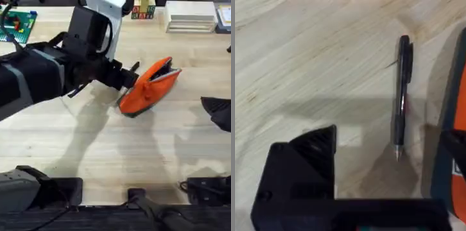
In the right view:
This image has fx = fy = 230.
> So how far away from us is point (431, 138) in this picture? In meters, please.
Roughly 0.275 m.
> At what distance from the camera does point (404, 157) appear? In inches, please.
The camera is 10.7 in from point (404, 157).
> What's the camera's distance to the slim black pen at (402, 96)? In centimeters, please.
Depth: 27.1 cm.
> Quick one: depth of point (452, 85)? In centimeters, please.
The depth is 28.1 cm.
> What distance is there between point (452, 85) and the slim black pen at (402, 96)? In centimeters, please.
6.2 cm or so.
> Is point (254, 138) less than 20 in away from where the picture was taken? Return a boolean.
True
